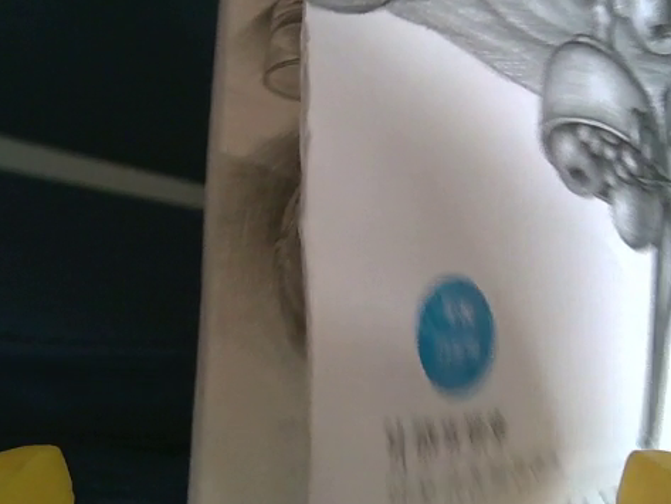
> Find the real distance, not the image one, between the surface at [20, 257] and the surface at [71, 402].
Around 48mm.
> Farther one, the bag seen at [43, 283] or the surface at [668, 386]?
It would be the bag seen at [43, 283].
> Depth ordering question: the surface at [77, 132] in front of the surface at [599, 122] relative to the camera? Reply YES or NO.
NO.
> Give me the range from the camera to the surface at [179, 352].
Somewhere near 201mm.
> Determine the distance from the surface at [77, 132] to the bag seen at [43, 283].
It's about 50mm.
